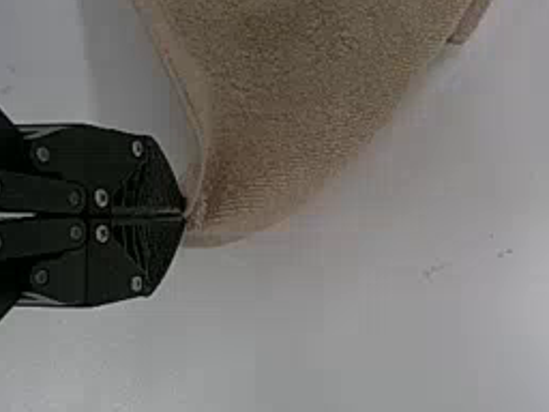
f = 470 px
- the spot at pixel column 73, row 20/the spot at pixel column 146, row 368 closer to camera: The spot at pixel column 146, row 368.
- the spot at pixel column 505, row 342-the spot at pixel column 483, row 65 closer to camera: The spot at pixel column 505, row 342.
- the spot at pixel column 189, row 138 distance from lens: 282 millimetres.
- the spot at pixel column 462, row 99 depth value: 298 millimetres.
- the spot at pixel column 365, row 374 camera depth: 255 millimetres.
